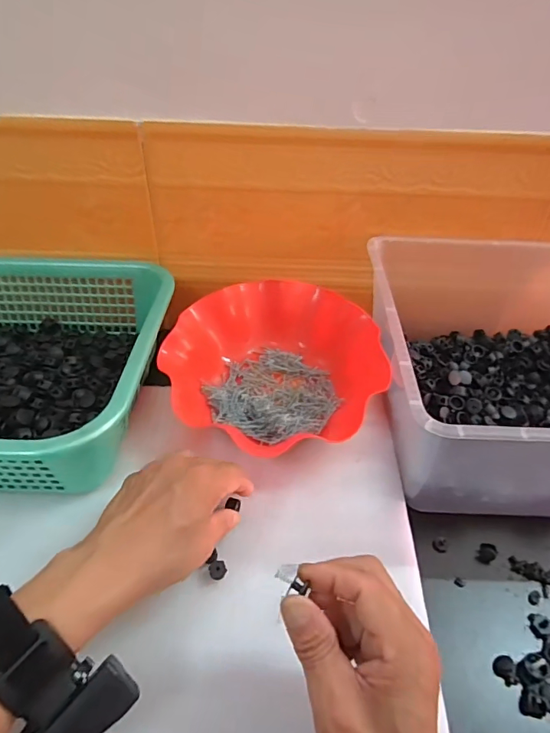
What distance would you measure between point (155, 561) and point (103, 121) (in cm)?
41.9

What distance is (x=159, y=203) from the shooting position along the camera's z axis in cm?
52.6

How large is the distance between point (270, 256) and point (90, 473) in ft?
1.087

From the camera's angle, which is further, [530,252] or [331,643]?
[530,252]

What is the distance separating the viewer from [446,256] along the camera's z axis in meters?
0.548

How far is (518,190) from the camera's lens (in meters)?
0.524

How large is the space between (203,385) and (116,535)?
8.83 inches

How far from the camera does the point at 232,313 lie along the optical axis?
0.553 m

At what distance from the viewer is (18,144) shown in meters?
0.481

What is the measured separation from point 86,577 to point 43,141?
43.2 centimetres

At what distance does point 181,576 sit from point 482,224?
498mm

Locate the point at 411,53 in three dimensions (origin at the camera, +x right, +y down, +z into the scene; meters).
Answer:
(0.283, -0.649, 0.966)

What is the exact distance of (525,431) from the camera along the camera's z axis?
0.323m

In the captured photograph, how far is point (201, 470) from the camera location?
1.093 feet

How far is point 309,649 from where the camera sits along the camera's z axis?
0.250 m

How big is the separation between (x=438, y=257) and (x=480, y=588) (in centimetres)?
35.4

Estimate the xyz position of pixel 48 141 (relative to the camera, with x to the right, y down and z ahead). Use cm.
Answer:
(-23.5, -23.3, 48.4)

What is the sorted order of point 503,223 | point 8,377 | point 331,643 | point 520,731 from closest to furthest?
point 331,643 < point 520,731 < point 8,377 < point 503,223

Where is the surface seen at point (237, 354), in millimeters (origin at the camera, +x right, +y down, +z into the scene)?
(-44, -14, 555)

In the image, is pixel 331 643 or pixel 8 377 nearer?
pixel 331 643

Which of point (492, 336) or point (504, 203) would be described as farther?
point (492, 336)

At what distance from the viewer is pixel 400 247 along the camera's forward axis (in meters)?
0.542

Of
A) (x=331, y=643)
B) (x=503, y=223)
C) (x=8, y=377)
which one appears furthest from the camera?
(x=503, y=223)
